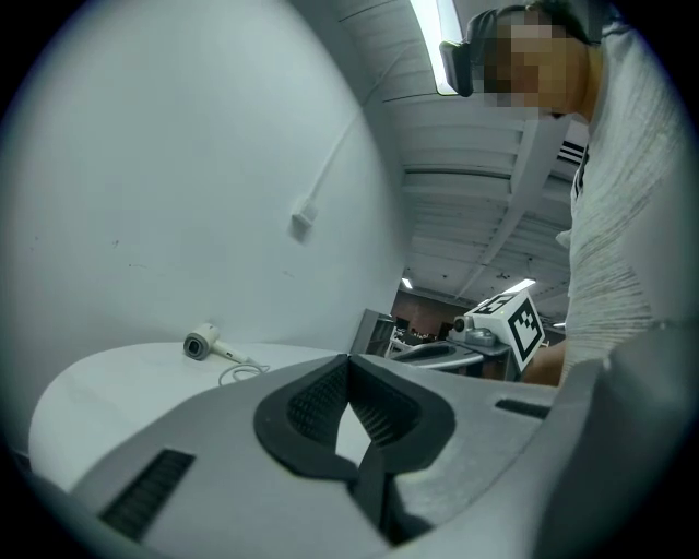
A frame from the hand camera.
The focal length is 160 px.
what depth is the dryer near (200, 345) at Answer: 0.324 m
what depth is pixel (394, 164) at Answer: 1.361 m
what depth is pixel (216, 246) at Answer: 0.411 m
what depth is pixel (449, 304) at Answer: 4.438 m
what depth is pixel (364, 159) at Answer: 0.941 m
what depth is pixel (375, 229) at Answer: 1.314 m
